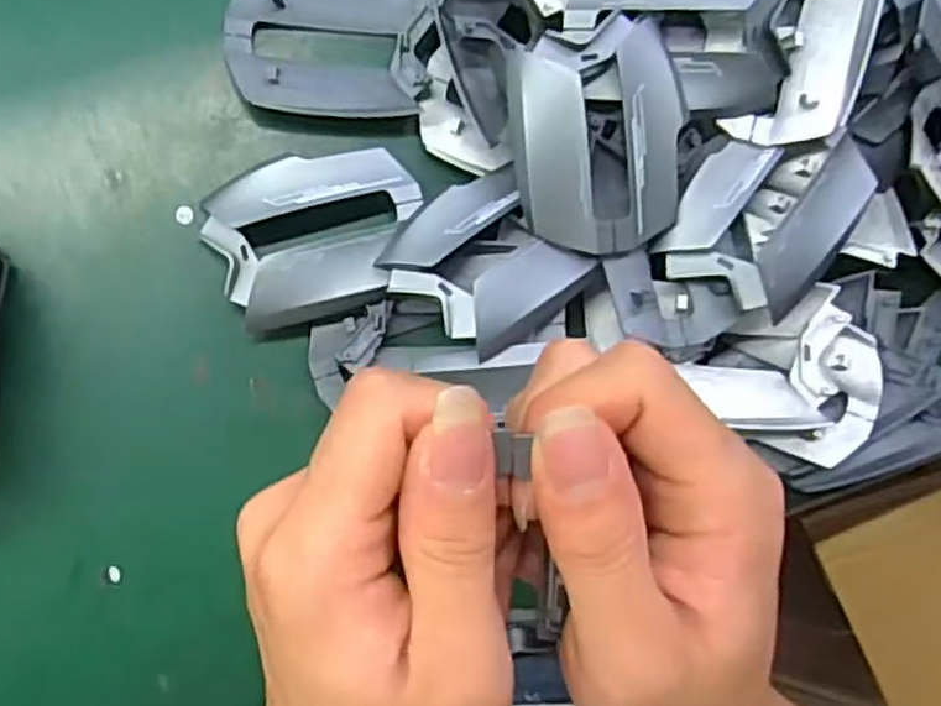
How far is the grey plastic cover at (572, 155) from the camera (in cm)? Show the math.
Edges: (610, 15), (608, 256)
True size ~ 8.5 cm
Size in the image = sqrt((610 - 608)**2 + (256 - 15)**2) = 241 px
Focal length ~ 890 px
Distance = focal length * true size / size in the image = 890 * 8.5 / 241 = 31.4 cm
